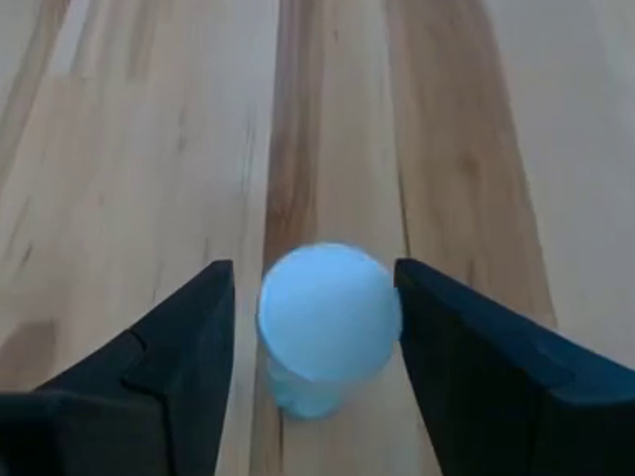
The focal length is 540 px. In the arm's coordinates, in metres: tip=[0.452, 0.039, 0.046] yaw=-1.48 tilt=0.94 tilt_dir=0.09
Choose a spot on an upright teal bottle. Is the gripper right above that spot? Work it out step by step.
Upright teal bottle: at (329, 324)
Where the gripper would land: (324, 280)
Offset right in the image ≈ 0.000 m
Offset up in the image ≈ -0.012 m
Image right, in the arm's axes = (cos(yaw), sin(yaw)) = (cos(-1.48), sin(-1.48)) = (0.091, -0.996)
Image up, in the arm's axes = (-sin(yaw), cos(yaw)) = (0.996, 0.091)
Move = offset right * image right + offset up * image up = 0.000 * (0.091, -0.996) + (-0.012) * (0.996, 0.091) = (-0.012, -0.001) m
New position = tip + move = (0.452, 0.039) + (-0.012, -0.001) = (0.440, 0.038) m
Length of the move = sqrt((-0.012)^2 + (-0.001)^2) = 0.012 m
Lined up (within 0.02 m)? 0.012 < 0.02, so yes
